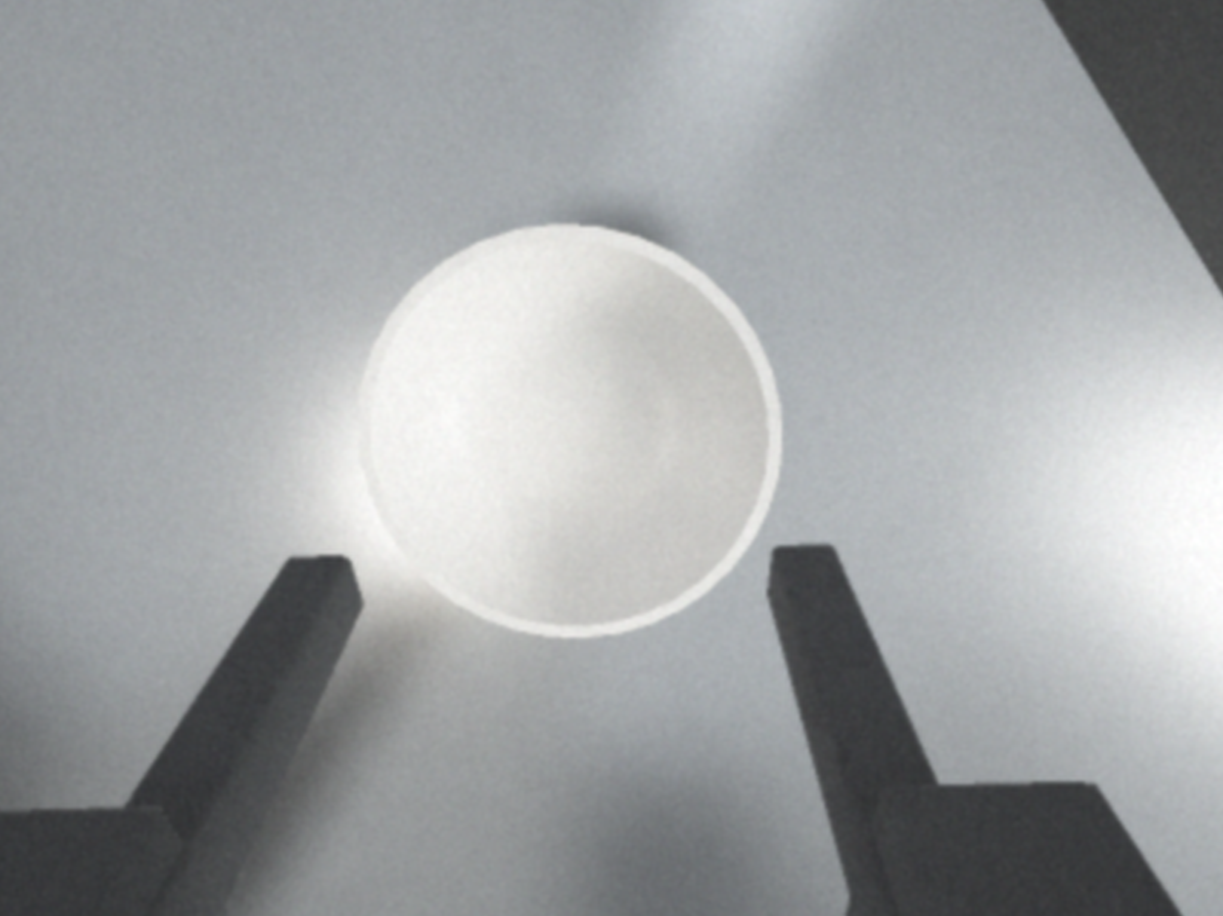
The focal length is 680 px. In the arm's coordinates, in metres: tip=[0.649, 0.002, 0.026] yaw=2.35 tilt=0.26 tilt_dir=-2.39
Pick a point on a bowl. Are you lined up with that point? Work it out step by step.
Bowl: at (568, 430)
Where the gripper would land: (587, 447)
Offset right in the image ≈ -0.004 m
Offset up in the image ≈ 0.004 m
Image right, in the arm's axes = (cos(yaw), sin(yaw)) = (cos(2.35), sin(2.35)) = (-0.703, 0.711)
Image up, in the arm's axes = (-sin(yaw), cos(yaw)) = (-0.711, -0.703)
Move = offset right × image right + offset up × image up = -0.004 × (-0.703, 0.711) + 0.004 × (-0.711, -0.703) = (0.000, -0.006) m
Goal = tip + move = (0.649, 0.002) + (0.000, -0.006) = (0.649, -0.004) m
Length of the move = √(0.000² + (-0.006)²) = 0.006 m
Lined up (within 0.02 m)? 0.006 < 0.02, so yes
